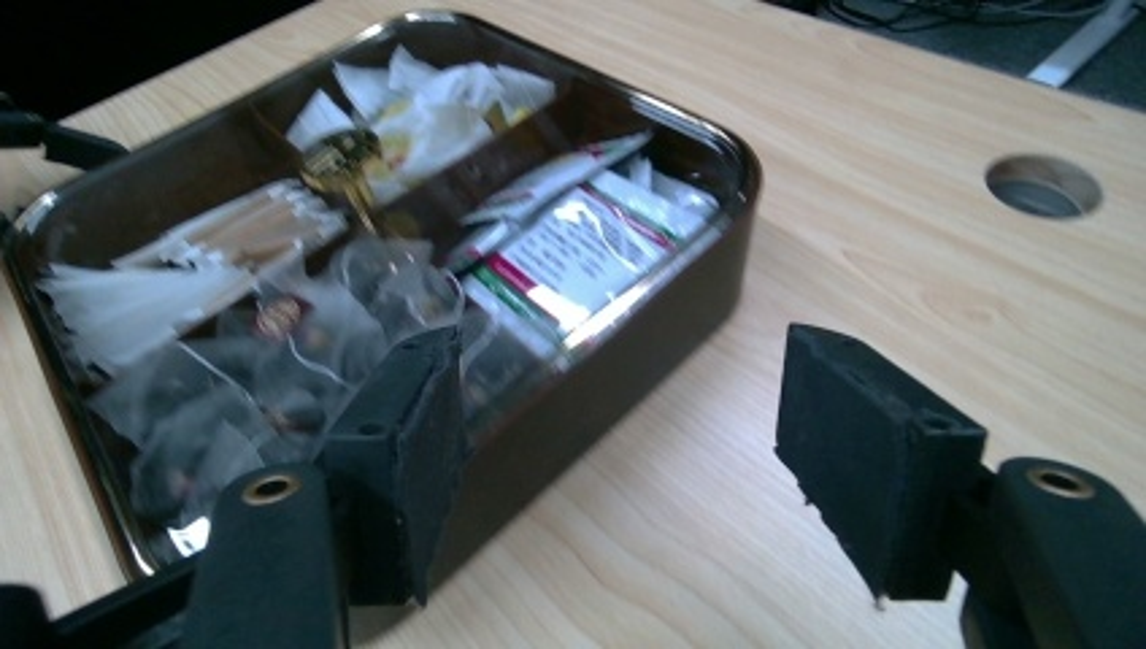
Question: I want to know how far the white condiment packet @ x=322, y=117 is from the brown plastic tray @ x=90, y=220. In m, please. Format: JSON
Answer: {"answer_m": 0.121}

